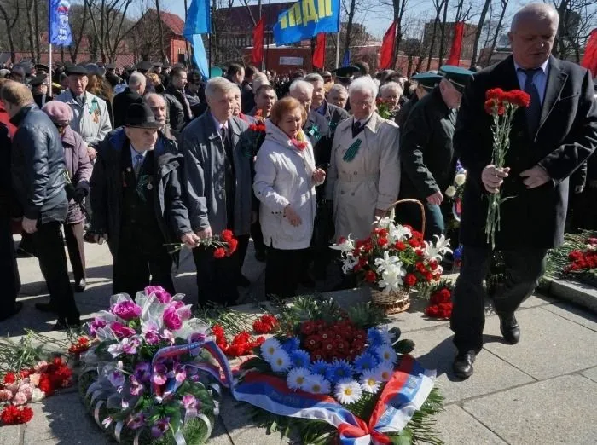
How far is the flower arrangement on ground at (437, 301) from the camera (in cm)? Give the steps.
Opposite edges: (445, 279), (436, 319)
Real span ≈ 30.1 cm
Span in pixels = √((445 − 436)² + (319 − 279)²) = 41 px
Focal length ≈ 550 px
Depth = focal length × real span ÷ span in pixels = 550 × 30.1 ÷ 41 = 403.8 cm
